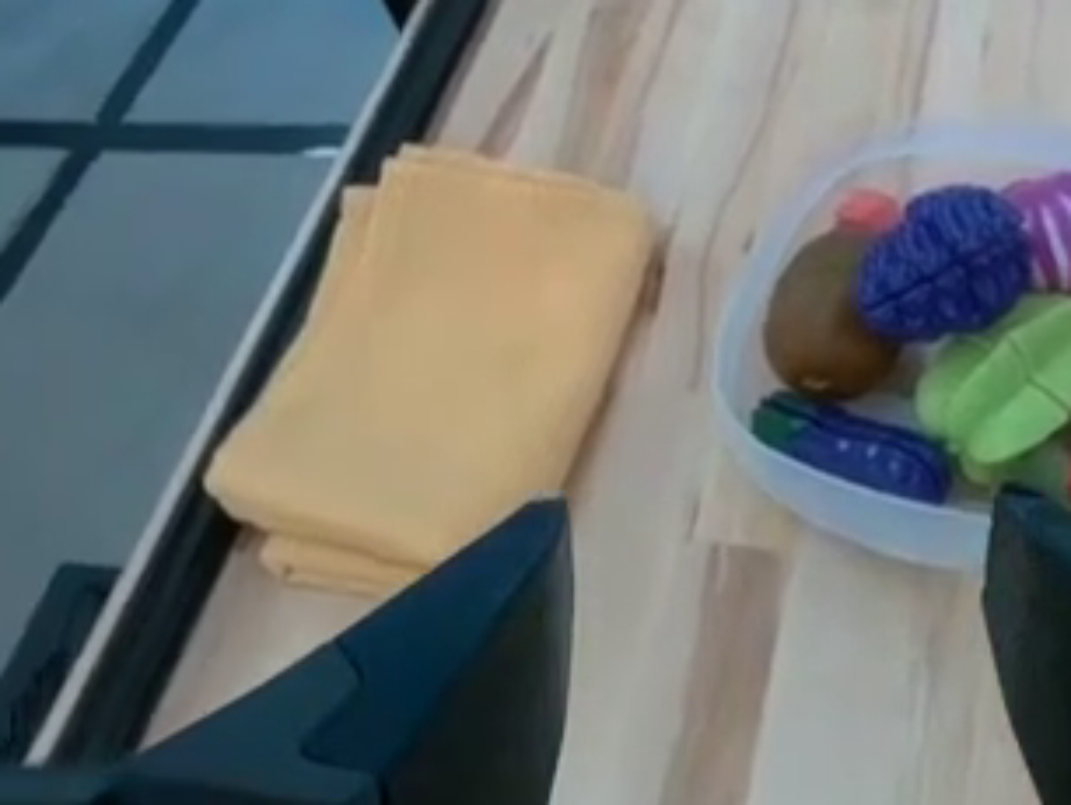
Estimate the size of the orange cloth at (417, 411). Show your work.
Real size ≈ 18.8 cm
Opposite edges: (331, 586), (535, 172)
Apparent size = √((535 - 331)² + (586 - 172)²) = 462 px
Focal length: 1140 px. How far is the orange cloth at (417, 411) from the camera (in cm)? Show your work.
Depth = focal length · real size / apparent size = 1140 · 18.8 / 462 = 46.4 cm
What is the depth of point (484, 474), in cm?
41.5
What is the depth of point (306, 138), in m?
1.963
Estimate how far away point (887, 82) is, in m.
0.525
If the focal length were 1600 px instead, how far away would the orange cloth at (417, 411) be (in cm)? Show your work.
Depth = focal length · real size / apparent size = 1600 · 18.8 / 462 = 65.1 cm
